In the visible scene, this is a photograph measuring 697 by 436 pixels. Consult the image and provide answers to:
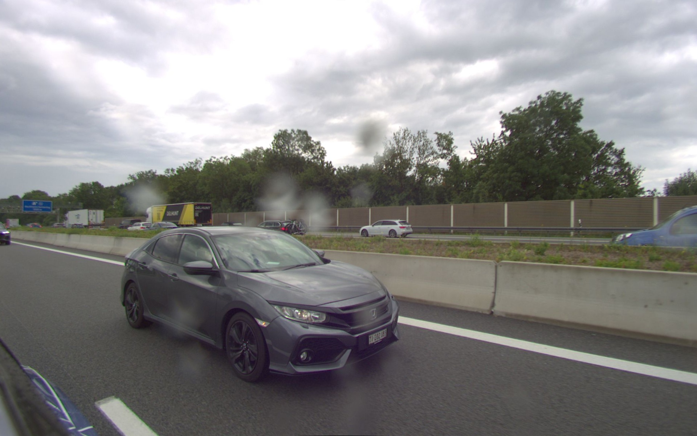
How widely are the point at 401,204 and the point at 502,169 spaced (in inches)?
511

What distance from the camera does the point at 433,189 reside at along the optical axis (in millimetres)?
50022

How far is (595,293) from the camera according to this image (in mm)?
4830

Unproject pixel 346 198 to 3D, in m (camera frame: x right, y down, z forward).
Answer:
(0.47, -2.38, 48.89)

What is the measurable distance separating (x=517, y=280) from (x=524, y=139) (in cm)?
3239

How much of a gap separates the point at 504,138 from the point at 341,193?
2197cm

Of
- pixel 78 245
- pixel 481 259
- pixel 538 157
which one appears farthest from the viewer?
pixel 538 157

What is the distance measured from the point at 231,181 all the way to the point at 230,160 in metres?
5.99

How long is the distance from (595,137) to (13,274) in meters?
42.8

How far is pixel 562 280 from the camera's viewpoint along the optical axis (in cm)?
511

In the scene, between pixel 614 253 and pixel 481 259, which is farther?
pixel 614 253

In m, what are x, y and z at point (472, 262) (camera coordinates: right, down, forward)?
(2.13, 0.73, 5.94)

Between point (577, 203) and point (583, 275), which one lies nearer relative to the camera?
point (583, 275)

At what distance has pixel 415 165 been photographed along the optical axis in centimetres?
4540

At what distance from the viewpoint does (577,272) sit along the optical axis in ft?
16.4

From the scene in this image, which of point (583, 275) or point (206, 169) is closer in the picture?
point (583, 275)

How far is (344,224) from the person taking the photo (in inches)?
1728

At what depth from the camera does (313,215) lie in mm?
47502

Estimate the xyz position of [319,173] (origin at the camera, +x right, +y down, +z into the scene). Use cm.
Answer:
(-344, -605, 5229)

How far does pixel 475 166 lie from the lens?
47770 millimetres

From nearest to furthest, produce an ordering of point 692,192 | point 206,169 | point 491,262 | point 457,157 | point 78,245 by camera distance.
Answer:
point 491,262
point 78,245
point 692,192
point 457,157
point 206,169

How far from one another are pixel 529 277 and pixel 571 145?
32126 mm

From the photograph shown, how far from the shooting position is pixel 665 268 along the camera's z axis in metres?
4.87
